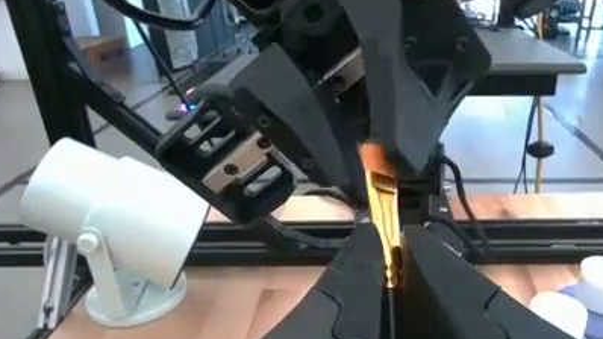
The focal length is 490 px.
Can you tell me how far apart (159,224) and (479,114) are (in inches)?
148.51

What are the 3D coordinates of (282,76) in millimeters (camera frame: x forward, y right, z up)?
(175, -6, 32)

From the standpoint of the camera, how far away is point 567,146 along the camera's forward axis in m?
3.064

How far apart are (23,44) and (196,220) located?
239mm

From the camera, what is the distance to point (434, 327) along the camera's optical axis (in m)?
0.071

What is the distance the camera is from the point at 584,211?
633 millimetres

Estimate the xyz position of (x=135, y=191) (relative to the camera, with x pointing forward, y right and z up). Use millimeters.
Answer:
(464, -149, -21)

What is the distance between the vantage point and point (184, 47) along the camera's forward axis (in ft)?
18.443

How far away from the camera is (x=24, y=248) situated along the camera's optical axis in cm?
62.6

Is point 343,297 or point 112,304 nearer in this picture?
point 343,297

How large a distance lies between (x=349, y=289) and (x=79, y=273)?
1.817 ft

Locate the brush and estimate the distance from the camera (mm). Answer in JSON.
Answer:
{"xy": [384, 217], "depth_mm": 108}

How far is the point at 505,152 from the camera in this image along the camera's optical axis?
311.1 cm

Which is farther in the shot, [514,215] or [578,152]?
[578,152]

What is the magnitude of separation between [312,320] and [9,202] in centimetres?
309.6

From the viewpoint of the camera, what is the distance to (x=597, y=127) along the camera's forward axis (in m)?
3.337

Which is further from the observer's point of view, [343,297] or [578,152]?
[578,152]

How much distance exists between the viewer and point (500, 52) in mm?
934
